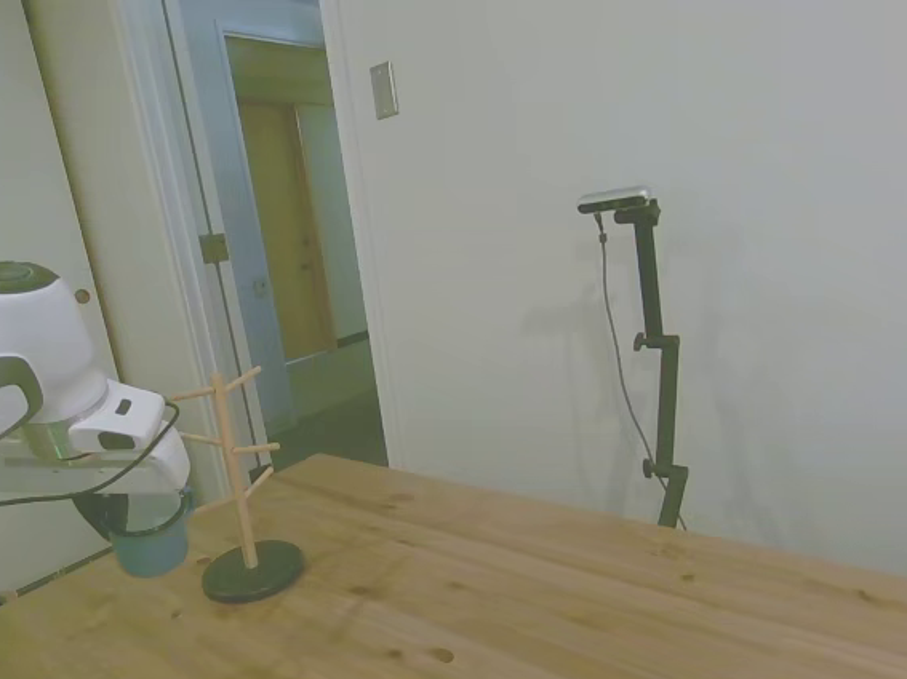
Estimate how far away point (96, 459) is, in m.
0.639
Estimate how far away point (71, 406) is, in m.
0.573
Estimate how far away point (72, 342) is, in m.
0.550
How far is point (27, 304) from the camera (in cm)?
50.7
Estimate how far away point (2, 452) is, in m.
0.630
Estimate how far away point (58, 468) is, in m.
0.642
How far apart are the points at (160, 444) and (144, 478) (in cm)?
5.1
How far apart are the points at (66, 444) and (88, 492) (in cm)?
10.7
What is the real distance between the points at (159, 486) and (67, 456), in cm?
9.2
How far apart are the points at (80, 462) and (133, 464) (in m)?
0.053
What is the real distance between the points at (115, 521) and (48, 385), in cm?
23.0
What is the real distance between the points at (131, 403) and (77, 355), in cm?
8.0
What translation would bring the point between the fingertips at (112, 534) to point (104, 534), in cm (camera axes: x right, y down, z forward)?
-0.1, -0.4, -1.7
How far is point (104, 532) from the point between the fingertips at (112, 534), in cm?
2.0
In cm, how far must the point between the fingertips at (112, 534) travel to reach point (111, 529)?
2.6
